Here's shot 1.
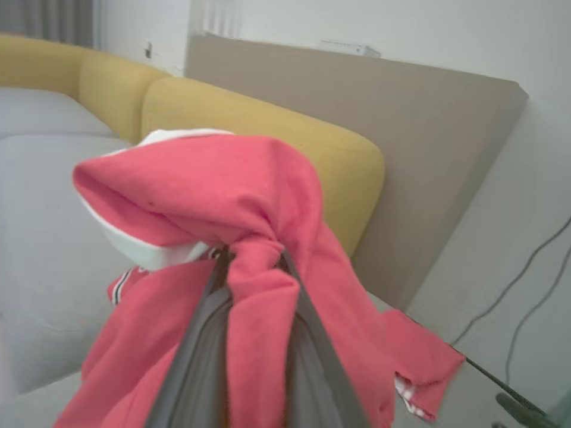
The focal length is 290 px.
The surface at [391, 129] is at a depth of 0.892 m.
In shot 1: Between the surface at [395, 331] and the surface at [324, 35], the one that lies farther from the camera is the surface at [324, 35].
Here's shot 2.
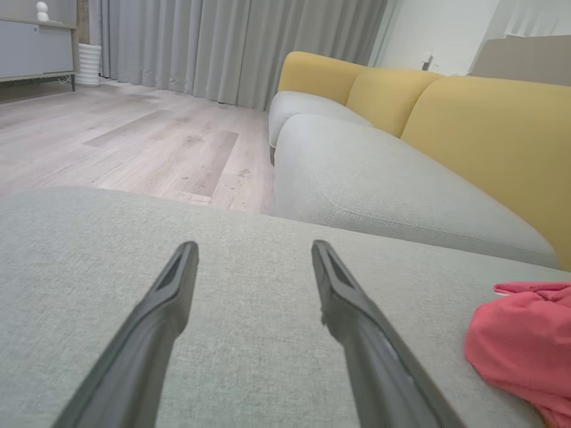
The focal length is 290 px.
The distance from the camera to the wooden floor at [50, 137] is 1.351 m.
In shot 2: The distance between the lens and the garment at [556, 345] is 0.182 m.
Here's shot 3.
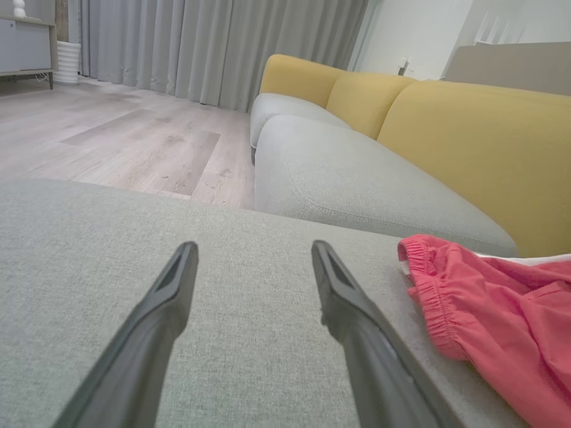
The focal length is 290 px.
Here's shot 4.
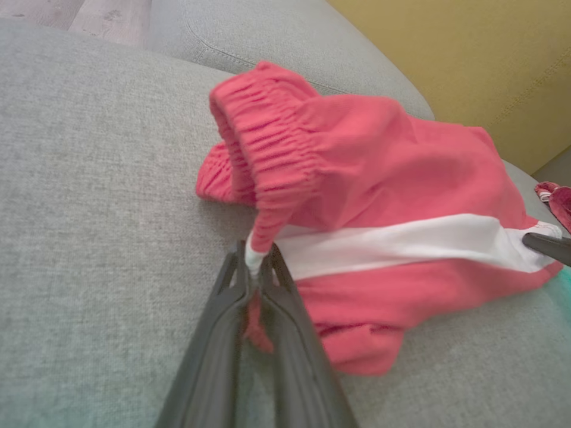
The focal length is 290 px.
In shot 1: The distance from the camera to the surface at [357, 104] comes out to 0.953 m.
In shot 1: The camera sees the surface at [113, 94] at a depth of 1.568 m.
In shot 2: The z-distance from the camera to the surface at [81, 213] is 0.289 m.
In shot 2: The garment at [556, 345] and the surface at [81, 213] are 0.405 m apart.
